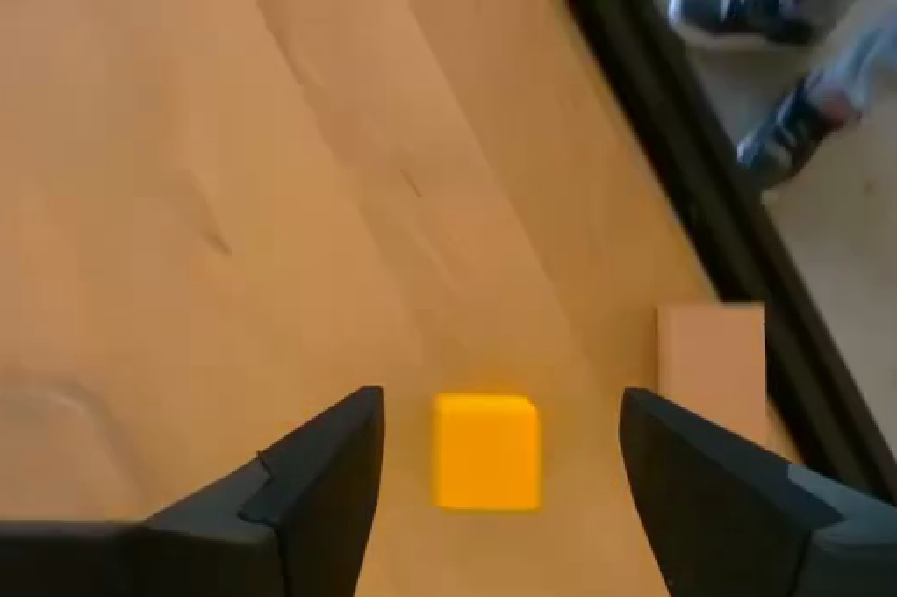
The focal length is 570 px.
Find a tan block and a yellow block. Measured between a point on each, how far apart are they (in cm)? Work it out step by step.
Tan block: pixel (713, 360), depth: about 19.8 cm
Yellow block: pixel (490, 450), depth: about 18.3 cm
Difference across the image: about 8.4 cm
Depth difference = 19.8 - 18.3 = 1.5 cm
Distance = sqrt(difference across the image^2 + depth difference^2) = sqrt(8.4^2 + 1.5^2) = 8.5 cm
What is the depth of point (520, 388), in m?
0.211
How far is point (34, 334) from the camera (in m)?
0.212
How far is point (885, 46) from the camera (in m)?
0.226
